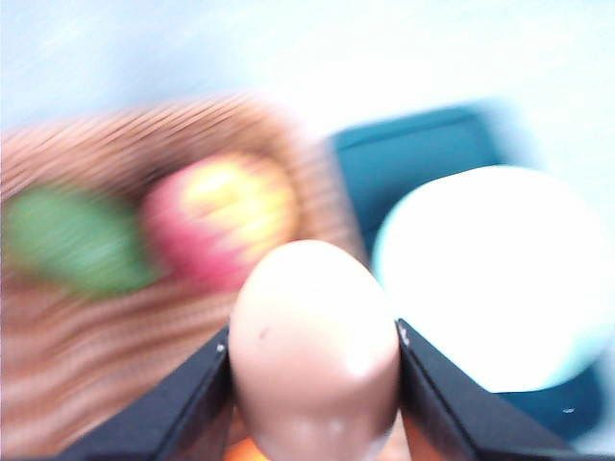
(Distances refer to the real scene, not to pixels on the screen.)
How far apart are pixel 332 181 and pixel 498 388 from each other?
7.11 inches

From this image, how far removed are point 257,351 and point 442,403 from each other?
42 mm

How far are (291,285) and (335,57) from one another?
1.052 feet

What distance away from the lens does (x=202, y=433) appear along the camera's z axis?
0.095 metres

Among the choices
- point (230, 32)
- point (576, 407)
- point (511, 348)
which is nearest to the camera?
point (511, 348)

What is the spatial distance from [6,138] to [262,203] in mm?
141

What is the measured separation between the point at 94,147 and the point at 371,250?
19.5 centimetres

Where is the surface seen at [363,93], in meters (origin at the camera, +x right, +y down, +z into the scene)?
(0.038, -0.117, 0.375)

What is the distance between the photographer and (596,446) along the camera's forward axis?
1.042 feet

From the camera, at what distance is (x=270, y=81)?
14.12 inches

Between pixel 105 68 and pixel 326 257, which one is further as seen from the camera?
pixel 105 68

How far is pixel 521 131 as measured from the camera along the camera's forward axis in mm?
398

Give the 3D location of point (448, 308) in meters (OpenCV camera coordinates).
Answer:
(0.091, 0.056, 0.310)

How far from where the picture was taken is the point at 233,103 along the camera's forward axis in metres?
0.272

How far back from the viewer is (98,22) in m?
0.340

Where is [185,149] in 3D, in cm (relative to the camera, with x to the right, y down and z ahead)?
(-8.4, -5.0, 27.4)

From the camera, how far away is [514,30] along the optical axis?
43.5 centimetres

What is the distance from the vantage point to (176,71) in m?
0.342

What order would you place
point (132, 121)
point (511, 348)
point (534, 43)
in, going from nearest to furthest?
point (132, 121), point (511, 348), point (534, 43)

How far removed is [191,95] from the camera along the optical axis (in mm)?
338

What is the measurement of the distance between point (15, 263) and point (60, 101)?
0.477 ft

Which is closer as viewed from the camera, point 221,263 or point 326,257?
point 326,257

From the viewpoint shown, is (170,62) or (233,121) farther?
(170,62)
